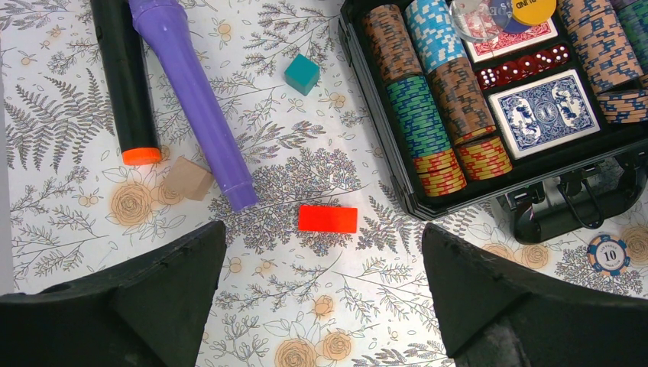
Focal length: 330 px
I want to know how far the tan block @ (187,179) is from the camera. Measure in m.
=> Approximately 0.295 meters.
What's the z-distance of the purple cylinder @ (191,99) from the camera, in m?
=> Roughly 0.301 meters from the viewpoint.
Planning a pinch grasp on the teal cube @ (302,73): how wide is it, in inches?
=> Just about 1.2 inches.
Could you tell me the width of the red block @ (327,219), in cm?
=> Approximately 2.6 centimeters.
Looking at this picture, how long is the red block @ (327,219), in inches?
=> Roughly 2.2 inches at its longest.
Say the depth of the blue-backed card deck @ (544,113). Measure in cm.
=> The camera is 31.1 centimeters from the blue-backed card deck @ (544,113).
